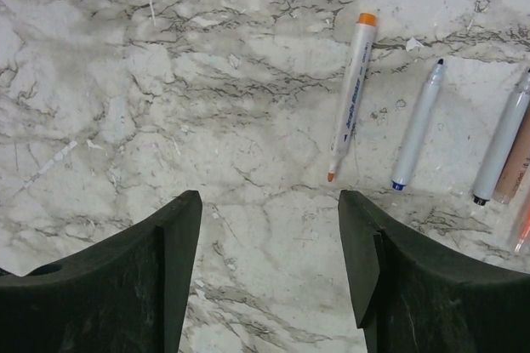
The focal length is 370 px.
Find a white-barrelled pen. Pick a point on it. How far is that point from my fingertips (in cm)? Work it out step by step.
Where the fingertips would meet: pixel (270, 197), depth ≈ 14.9 cm
White-barrelled pen: pixel (411, 145), depth ≈ 23.9 cm
Ahead = object depth - fingertip depth = 23.9 - 14.9 = 9.0 cm
Right of the fingertips ≈ 8.7 cm
Down from the fingertips ≈ -2.2 cm
Total distance = √(ahead² + right² + down²) = √(9.0² + 8.7² + (-2.2)²) = 12.7 cm
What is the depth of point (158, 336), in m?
0.10
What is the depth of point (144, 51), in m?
0.29
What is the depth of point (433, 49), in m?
0.23
